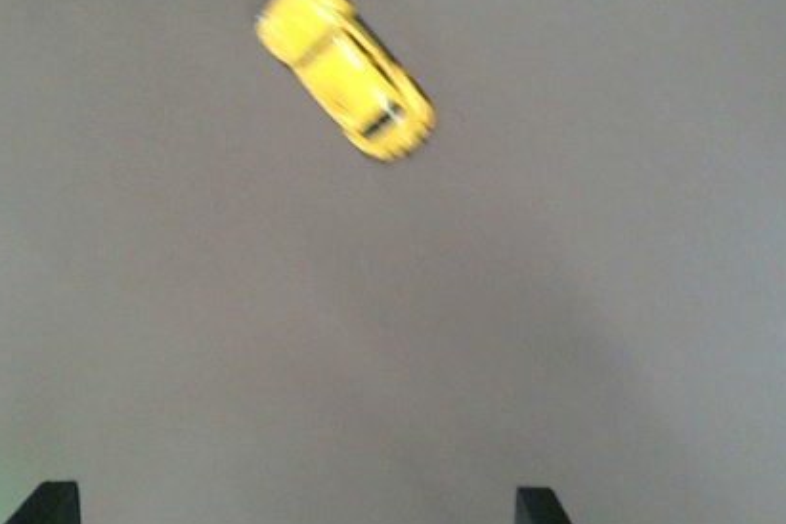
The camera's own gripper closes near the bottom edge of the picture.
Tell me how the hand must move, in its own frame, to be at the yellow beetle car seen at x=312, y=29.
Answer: Left by 0.7 centimetres, up by 13.7 centimetres and forward by 22.9 centimetres
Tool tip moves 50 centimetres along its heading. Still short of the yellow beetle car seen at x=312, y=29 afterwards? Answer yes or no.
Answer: No
